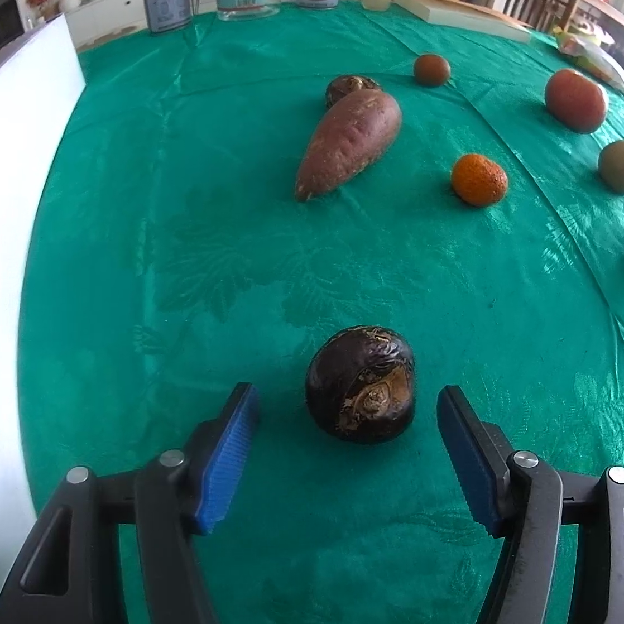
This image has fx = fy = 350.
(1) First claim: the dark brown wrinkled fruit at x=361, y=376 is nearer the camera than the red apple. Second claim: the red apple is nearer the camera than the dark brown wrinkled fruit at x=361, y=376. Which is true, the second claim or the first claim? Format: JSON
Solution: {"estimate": "the first claim"}
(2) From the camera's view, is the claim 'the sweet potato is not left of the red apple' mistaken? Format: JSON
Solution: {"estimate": "yes"}
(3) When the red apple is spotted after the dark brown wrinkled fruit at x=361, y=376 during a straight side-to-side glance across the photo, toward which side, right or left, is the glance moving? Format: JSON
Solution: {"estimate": "right"}
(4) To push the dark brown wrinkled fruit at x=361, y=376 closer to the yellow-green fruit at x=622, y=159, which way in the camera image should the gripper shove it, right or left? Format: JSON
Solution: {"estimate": "right"}
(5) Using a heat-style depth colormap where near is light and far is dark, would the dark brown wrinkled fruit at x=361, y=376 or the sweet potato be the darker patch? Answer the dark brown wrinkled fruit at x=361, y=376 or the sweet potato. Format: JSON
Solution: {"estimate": "the sweet potato"}
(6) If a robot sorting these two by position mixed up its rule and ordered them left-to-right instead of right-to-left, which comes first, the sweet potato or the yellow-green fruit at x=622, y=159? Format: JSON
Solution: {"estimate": "the sweet potato"}
